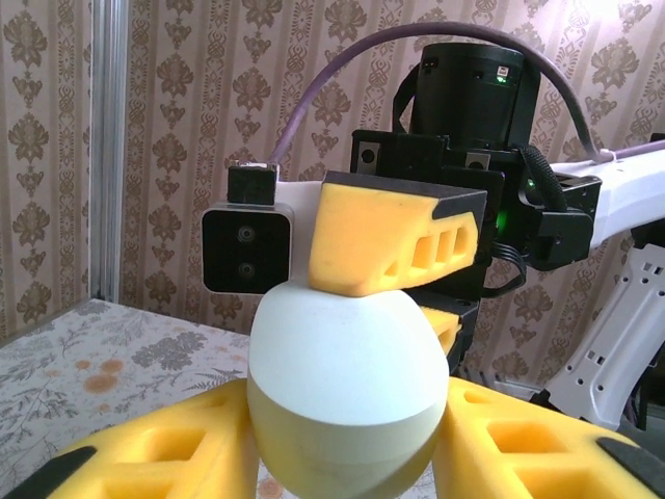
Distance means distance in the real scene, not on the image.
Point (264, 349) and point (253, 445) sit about 2.0 cm from each other.
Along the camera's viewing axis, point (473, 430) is 6.6 cm out.
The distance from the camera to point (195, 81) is 70.7 cm.
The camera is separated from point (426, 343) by 7.7 cm.
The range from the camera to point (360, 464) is 6.7 cm.
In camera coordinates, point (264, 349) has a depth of 7.5 cm.
